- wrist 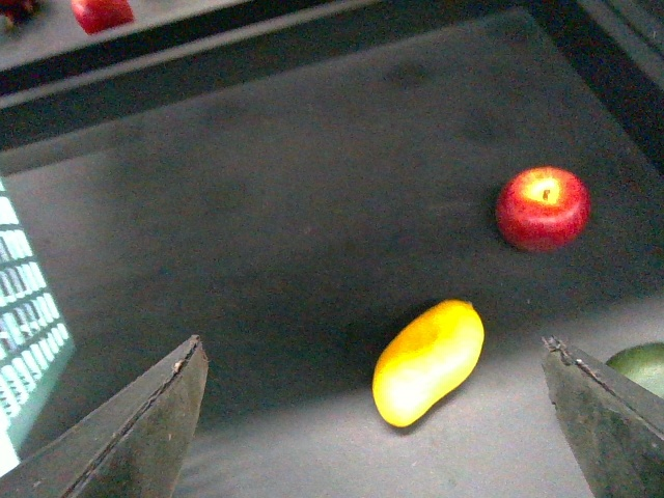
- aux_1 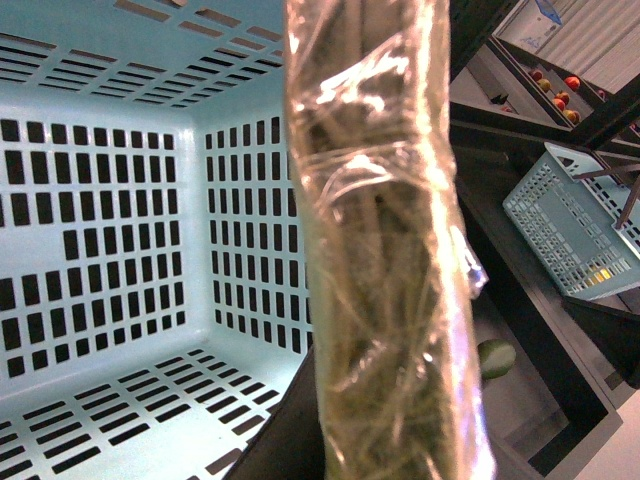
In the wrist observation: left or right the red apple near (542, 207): right
